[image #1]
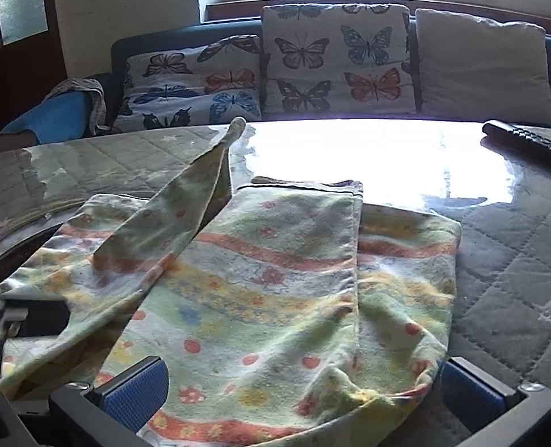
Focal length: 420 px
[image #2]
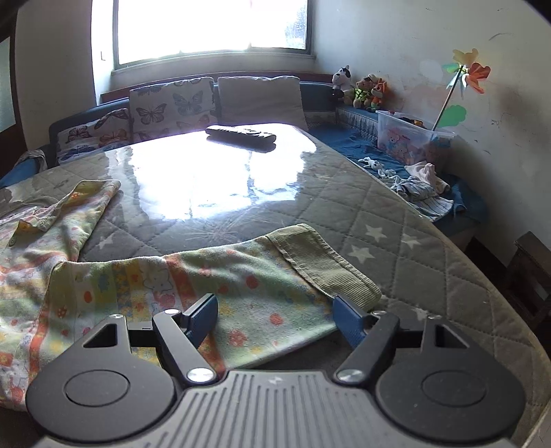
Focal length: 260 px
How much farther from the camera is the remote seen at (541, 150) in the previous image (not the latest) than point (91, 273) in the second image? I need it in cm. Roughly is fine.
25 cm.
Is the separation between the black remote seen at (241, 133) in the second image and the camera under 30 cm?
No.
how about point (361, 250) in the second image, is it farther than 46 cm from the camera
No.
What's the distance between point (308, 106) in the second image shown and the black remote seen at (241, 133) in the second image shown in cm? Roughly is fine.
~156 cm.
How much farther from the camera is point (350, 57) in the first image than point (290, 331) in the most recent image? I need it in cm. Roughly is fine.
142 cm.
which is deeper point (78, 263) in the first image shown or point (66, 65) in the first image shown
Point (66, 65) in the first image shown.
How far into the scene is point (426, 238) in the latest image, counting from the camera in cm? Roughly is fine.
~24 cm.
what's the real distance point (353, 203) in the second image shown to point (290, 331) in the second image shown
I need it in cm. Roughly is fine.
~19 cm.
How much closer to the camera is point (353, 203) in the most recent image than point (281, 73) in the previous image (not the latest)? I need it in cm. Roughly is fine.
135 cm.
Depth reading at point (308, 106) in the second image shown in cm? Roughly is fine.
~176 cm.
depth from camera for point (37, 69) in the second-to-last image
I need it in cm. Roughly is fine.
~216 cm.
